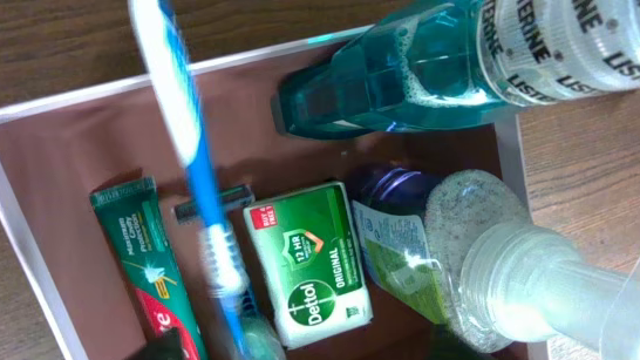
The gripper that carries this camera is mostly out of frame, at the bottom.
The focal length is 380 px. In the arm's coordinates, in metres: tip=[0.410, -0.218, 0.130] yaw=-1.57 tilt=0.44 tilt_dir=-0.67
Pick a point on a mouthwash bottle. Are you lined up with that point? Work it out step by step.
Mouthwash bottle: pixel (463, 60)
Where the gripper would land: (244, 244)
Gap right in the image ≈ 0.040 m
Gap up in the image ≈ 0.072 m
Image right, in the arm's axes = (cos(yaw), sin(yaw)) = (cos(-1.57), sin(-1.57)) = (0.001, -1.000)
Image up, in the arm's axes = (-sin(yaw), cos(yaw)) = (1.000, 0.001)
Move = gap right × image right + gap up × image up = 0.040 × (0.001, -1.000) + 0.072 × (1.000, 0.001) = (0.072, -0.040) m
Goal = tip + move = (0.410, -0.218) + (0.072, -0.040) = (0.482, -0.258) m
Length of the move = √(0.072² + (-0.040)²) = 0.082 m
Lined up (within 0.02 m)? 0.082 ≥ 0.02, so no
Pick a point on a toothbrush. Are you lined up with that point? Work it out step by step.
Toothbrush: pixel (259, 359)
Where the gripper would land: (244, 244)
Gap right in the image ≈ 0.005 m
Gap up in the image ≈ -0.060 m
Image right, in the arm's axes = (cos(yaw), sin(yaw)) = (cos(-1.57), sin(-1.57)) = (0.001, -1.000)
Image up, in the arm's axes = (-sin(yaw), cos(yaw)) = (1.000, 0.001)
Move = gap right × image right + gap up × image up = 0.005 × (0.001, -1.000) + (-0.060) × (1.000, 0.001) = (-0.060, -0.005) m
Goal = tip + move = (0.410, -0.218) + (-0.060, -0.005) = (0.350, -0.223) m
Length of the move = √((-0.060)² + (-0.005)²) = 0.060 m
Lined up (within 0.02 m)? 0.060 ≥ 0.02, so no
